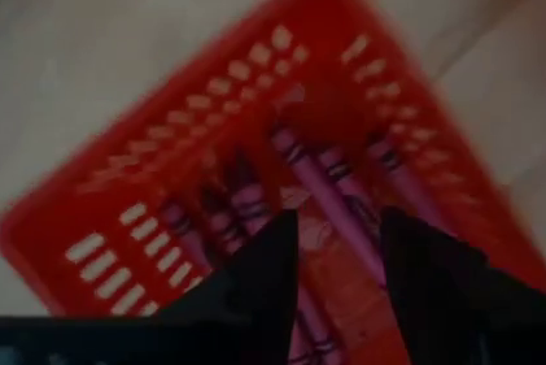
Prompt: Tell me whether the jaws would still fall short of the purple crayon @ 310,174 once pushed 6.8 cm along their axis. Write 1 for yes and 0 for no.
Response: 0

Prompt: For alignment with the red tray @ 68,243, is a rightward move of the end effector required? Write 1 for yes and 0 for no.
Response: 0

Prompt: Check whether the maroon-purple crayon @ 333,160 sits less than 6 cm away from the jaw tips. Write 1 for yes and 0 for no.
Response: 1

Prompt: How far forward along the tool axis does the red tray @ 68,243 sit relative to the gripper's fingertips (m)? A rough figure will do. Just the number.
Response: 0.01

